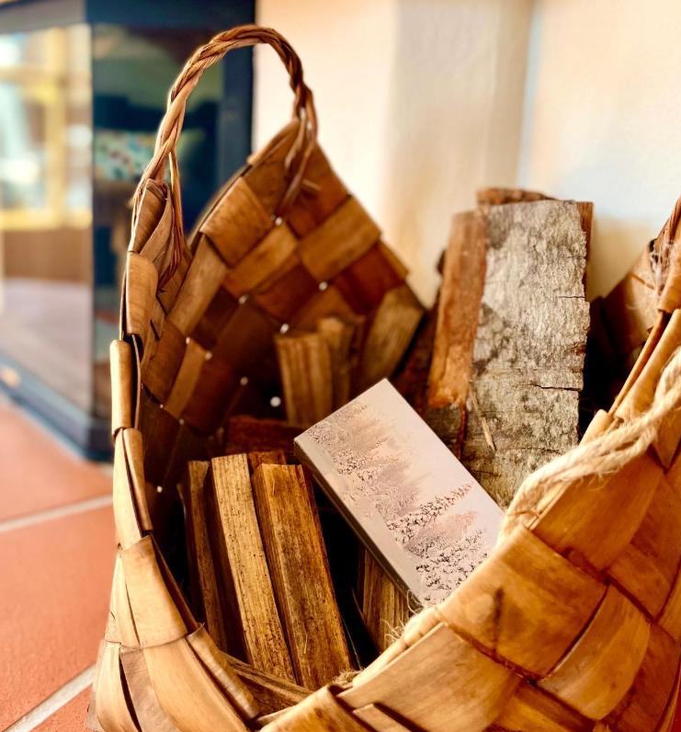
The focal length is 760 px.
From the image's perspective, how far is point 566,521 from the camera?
35 centimetres

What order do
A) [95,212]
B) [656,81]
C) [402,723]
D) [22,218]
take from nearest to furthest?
[402,723]
[656,81]
[95,212]
[22,218]

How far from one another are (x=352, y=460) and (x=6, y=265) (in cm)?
111

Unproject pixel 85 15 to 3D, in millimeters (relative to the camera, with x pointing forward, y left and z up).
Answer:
(833, 282, 387)

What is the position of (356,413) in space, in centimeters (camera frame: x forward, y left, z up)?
(51, -1, -3)

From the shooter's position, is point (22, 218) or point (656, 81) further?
point (22, 218)

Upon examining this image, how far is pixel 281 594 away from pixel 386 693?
14cm

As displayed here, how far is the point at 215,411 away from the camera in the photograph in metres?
0.67

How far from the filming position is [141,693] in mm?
435

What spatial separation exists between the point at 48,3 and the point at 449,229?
558 mm

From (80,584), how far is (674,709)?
49 centimetres

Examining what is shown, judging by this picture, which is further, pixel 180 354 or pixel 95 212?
pixel 95 212

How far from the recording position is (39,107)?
1127 mm

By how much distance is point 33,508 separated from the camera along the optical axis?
0.81 meters

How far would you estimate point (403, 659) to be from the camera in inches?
13.5

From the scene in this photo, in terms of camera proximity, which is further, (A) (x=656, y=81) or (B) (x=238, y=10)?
(B) (x=238, y=10)

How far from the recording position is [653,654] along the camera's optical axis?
42 cm

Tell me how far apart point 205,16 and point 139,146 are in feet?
0.53

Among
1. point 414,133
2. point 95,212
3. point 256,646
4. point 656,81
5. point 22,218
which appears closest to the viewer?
point 256,646

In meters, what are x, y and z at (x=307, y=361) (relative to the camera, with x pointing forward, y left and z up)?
(0.65, 0.03, 0.00)

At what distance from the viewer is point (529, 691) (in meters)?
0.37

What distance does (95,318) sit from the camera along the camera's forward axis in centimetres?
91

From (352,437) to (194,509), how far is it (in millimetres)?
123
